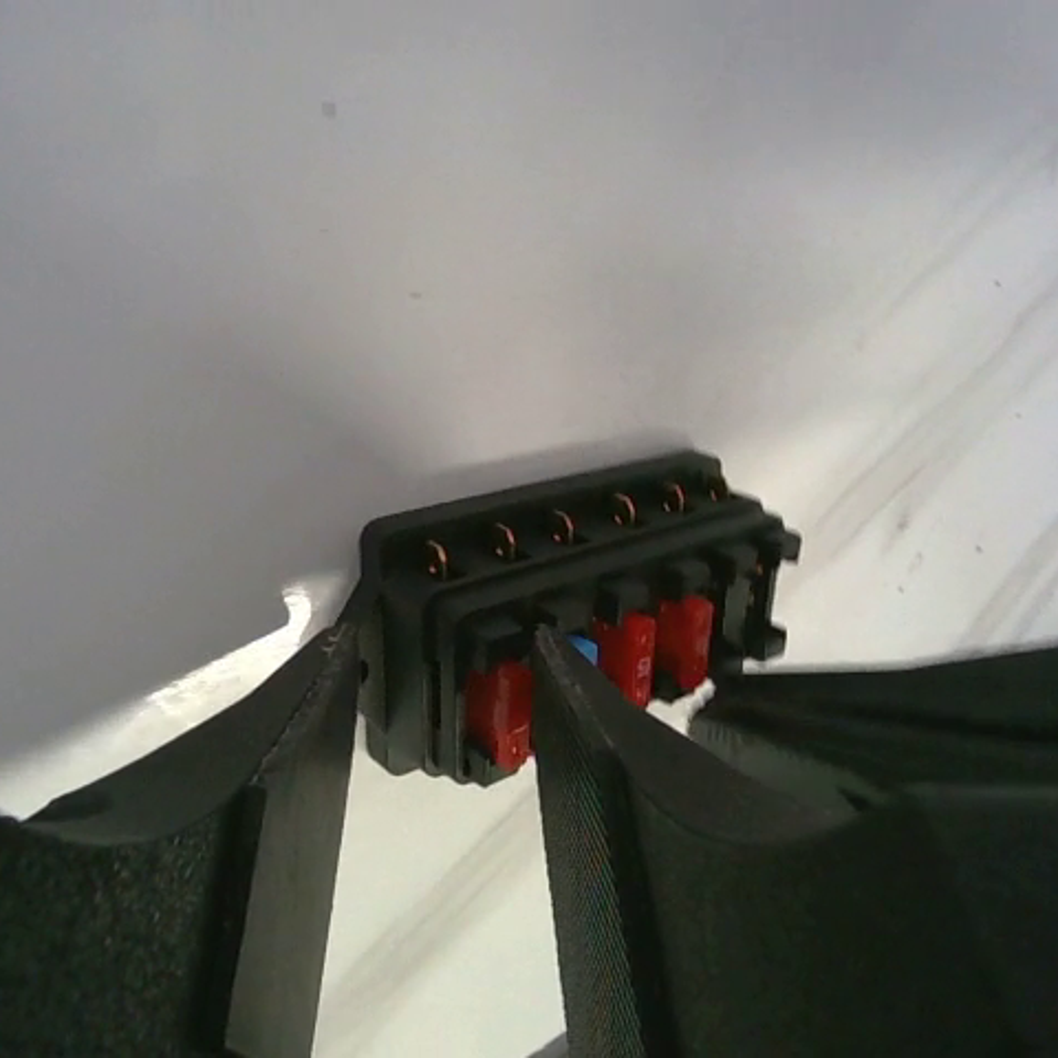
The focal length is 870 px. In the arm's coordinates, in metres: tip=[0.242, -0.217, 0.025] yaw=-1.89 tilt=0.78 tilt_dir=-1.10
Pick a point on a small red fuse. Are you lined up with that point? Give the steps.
Small red fuse: at (686, 622)
Spot straight below the gripper: (407, 636)
Offset right in the image ≈ 0.054 m
Offset up in the image ≈ -0.006 m
Image right, in the arm's axes = (cos(yaw), sin(yaw)) = (cos(-1.89), sin(-1.89)) = (-0.314, -0.949)
Image up, in the arm's axes = (-sin(yaw), cos(yaw)) = (0.949, -0.314)
Move = offset right * image right + offset up * image up = 0.054 * (-0.314, -0.949) + (-0.006) * (0.949, -0.314) = (-0.023, -0.049) m
Goal = tip + move = (0.242, -0.217) + (-0.023, -0.049) = (0.219, -0.266) m
Length of the move = sqrt((-0.023)^2 + (-0.049)^2) = 0.054 m
Lined up (within 0.02 m)? 0.054 >= 0.02, so no
